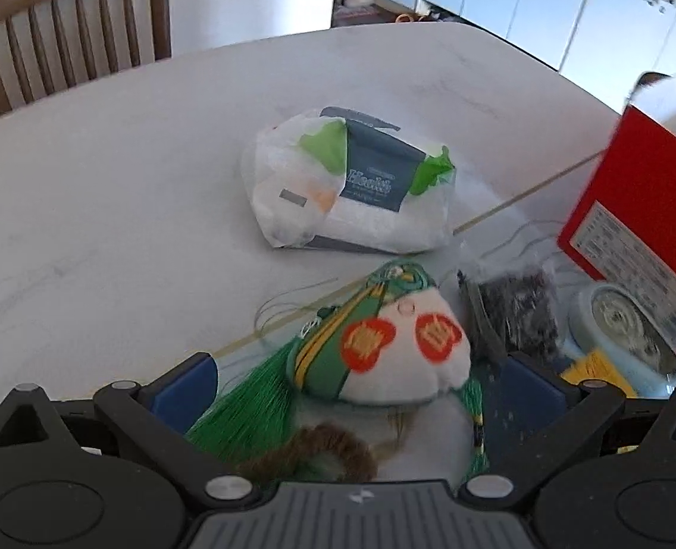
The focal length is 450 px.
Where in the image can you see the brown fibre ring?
(329, 455)

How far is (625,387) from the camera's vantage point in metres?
0.167

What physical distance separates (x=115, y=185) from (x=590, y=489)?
287 mm

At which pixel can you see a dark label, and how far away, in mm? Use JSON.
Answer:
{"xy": [353, 187], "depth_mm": 229}

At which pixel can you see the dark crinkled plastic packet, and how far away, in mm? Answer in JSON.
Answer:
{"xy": [514, 306], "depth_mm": 202}

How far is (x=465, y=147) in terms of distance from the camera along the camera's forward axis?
31.5 centimetres

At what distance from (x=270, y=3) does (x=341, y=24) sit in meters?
1.469

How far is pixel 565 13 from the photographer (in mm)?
1583

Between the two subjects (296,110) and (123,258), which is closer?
(123,258)

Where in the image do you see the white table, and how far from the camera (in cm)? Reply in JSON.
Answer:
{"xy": [68, 223], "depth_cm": 23.6}

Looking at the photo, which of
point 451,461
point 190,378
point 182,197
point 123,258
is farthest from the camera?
point 182,197

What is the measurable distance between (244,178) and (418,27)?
0.340 metres

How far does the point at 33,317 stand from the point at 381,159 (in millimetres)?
204

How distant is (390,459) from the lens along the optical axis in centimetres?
17.5

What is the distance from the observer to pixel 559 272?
0.811 ft

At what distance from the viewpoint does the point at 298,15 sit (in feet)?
3.643

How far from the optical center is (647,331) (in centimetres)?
20.7

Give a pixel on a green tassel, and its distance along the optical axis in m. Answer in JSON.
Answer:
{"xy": [257, 399], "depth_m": 0.179}

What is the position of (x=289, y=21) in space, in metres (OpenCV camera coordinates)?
(-0.145, -0.709, 1.107)

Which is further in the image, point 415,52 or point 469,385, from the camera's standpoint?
point 415,52

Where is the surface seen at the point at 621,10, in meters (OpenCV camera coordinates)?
(1.189, -1.101, 1.344)

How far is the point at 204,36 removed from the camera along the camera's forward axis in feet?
3.267

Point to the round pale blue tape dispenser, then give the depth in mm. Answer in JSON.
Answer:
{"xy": [627, 336], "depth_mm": 204}
